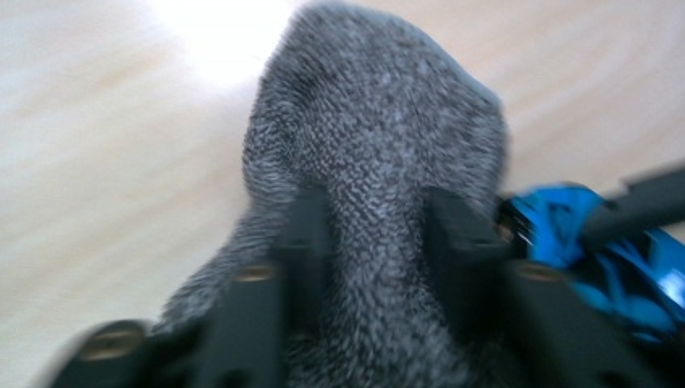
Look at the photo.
The additional distance from the camera to the cloth at (372,113), beyond the spot at pixel (498,299), is 0.8 inches.
The distance from the camera to the car at (564,219) comes out to 4.8 inches.
The Euclidean distance from the car at (564,219) to the spot at pixel (626,219) measures 1.1 inches.
Looking through the camera, the spot at pixel (626,219) is about 3.8 inches away.
